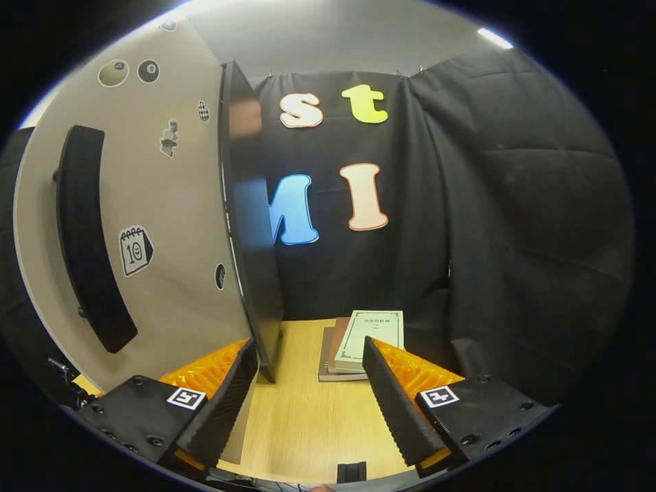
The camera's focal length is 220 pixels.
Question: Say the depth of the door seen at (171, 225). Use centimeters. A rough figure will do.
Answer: about 21 cm

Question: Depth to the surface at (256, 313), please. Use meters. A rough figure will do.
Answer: about 0.41 m

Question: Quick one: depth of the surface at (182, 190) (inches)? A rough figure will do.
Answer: about 9 in

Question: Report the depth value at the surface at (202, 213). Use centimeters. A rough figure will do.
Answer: about 28 cm

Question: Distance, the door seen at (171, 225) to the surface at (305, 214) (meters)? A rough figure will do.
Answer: about 0.62 m

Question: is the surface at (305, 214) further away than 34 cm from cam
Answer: yep

